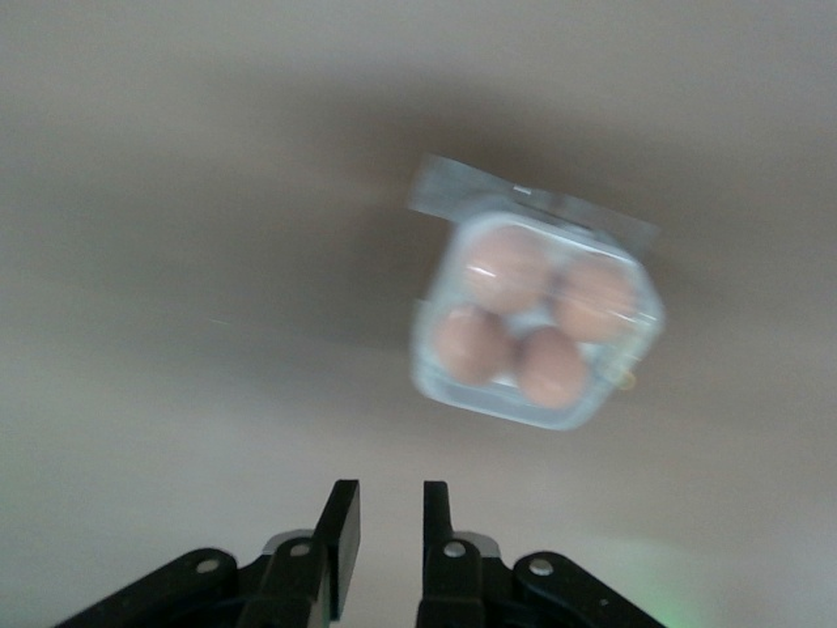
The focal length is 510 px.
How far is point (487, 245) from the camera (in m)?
0.25
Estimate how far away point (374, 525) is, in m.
0.42
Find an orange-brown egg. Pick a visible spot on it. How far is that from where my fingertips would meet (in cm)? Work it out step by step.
Where the fingertips would meet: pixel (390, 511), depth ≈ 16.4 cm
Orange-brown egg: pixel (551, 365), depth ≈ 27.7 cm
Forward = object depth - fingertip depth = 27.7 - 16.4 = 11.3 cm
Right of the fingertips ≈ 8.1 cm
Down from the fingertips ≈ -3.7 cm
Straight-line distance = sqrt(forward^2 + right^2 + down^2) = sqrt(11.3^2 + 8.1^2 + (-3.7)^2) = 14.4 cm
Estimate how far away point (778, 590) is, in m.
0.51
